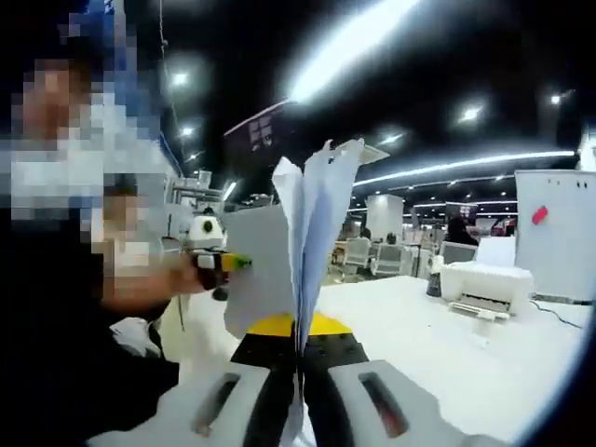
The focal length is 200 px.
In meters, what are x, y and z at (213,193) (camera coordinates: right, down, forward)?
(-2.127, -0.827, 4.527)

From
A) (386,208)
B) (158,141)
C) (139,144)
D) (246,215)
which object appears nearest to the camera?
(246,215)

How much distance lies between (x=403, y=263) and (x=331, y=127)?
8.511 feet

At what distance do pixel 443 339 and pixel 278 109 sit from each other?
41.90 inches

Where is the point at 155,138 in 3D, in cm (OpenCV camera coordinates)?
(-235.3, -144.2, 232.2)

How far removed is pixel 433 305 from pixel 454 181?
205.62 inches

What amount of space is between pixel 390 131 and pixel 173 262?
3.53 m

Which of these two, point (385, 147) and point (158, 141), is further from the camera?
point (385, 147)

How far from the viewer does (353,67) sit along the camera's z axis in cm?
167.2

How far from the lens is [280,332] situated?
8.7 cm

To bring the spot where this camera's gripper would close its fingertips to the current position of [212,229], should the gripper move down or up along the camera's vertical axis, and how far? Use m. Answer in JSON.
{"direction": "up", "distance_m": 0.049}

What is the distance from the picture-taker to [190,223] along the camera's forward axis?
33.1 cm

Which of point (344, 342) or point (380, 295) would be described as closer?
point (344, 342)

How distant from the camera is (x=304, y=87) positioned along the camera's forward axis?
1824 millimetres

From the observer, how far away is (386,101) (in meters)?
2.14

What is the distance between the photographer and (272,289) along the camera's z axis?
0.807ft

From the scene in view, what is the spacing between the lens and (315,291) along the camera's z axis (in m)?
0.08

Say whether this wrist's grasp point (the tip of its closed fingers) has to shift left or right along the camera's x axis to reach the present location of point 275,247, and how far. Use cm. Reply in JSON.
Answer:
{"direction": "left", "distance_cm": 4.2}

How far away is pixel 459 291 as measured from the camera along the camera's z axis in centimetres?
53.7

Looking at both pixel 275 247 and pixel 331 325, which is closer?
pixel 331 325

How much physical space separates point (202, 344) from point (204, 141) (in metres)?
4.19

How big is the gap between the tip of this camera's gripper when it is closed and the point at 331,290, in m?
0.70

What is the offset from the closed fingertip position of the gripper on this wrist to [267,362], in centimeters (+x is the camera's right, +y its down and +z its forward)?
(-2.4, -0.2, -6.5)

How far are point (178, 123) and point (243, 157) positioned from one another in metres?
3.04

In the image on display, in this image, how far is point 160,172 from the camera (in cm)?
294.7

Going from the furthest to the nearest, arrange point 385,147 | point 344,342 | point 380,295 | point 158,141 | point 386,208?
point 386,208 → point 385,147 → point 158,141 → point 380,295 → point 344,342

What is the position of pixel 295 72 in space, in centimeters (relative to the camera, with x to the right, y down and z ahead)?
(-4.0, -189.7, 186.2)
